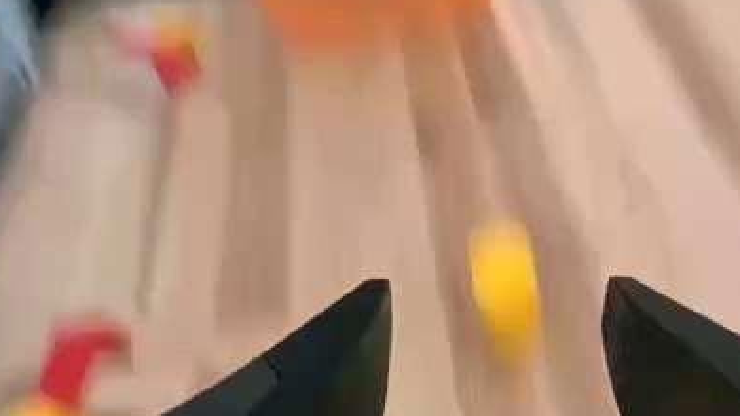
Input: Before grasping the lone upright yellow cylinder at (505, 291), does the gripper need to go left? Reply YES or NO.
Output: NO
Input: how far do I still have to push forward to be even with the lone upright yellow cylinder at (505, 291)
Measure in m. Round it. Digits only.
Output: 0.15
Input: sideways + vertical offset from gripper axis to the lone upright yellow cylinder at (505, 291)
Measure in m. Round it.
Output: right: 0.02 / down: 0.08
